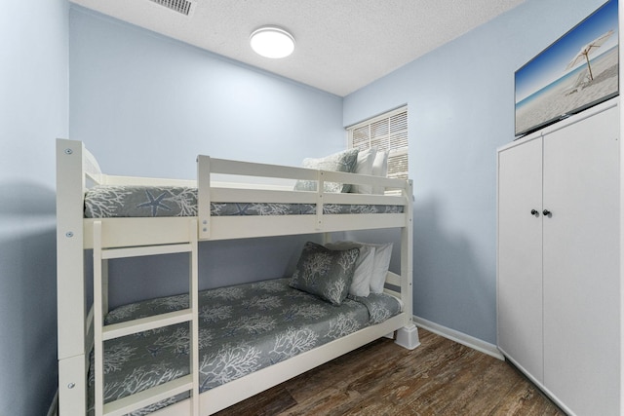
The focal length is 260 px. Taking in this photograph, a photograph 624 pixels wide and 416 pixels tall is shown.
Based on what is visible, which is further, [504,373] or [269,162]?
[269,162]

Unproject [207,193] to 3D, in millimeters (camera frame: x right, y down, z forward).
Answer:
(-452, -63, 1122)

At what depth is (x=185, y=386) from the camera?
1043 millimetres

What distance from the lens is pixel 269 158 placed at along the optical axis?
2693mm

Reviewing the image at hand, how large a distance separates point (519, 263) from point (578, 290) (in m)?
0.41

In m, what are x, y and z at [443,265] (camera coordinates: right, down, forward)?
(1.13, 0.49, 2.24)

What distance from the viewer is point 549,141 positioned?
1.41 m

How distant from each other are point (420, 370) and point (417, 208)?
1334 millimetres

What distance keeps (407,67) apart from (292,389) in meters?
2.84

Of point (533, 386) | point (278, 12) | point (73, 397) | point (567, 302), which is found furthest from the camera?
point (278, 12)

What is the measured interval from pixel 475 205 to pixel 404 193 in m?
0.55

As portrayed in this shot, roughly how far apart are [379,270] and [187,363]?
1.49 metres

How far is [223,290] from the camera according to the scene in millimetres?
2176

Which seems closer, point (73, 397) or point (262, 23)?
point (73, 397)

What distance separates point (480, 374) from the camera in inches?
65.3

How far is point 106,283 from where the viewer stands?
1795 millimetres

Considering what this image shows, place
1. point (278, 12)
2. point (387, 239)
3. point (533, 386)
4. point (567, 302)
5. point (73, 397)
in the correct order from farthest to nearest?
point (387, 239)
point (278, 12)
point (533, 386)
point (567, 302)
point (73, 397)

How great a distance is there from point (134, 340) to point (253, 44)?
221 cm

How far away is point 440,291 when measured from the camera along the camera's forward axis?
7.39ft

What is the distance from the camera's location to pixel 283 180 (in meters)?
2.73

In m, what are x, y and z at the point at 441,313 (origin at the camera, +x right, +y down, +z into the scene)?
(1.11, 0.91, 2.24)

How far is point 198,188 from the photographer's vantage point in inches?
43.7
